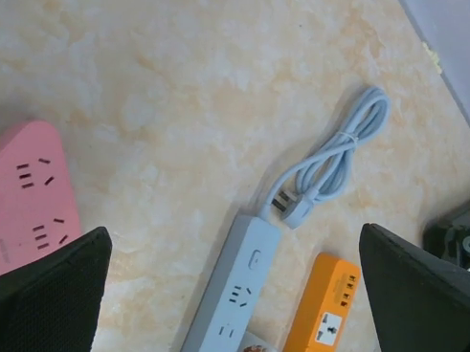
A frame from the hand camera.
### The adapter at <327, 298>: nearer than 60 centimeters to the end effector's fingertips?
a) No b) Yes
b) Yes

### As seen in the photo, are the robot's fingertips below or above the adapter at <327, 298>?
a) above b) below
a) above

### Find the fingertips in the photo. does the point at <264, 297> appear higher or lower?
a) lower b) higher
a) lower

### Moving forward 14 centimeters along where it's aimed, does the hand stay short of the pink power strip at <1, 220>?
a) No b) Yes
a) No

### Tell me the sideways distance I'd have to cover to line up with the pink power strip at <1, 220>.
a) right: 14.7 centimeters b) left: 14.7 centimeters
b) left: 14.7 centimeters

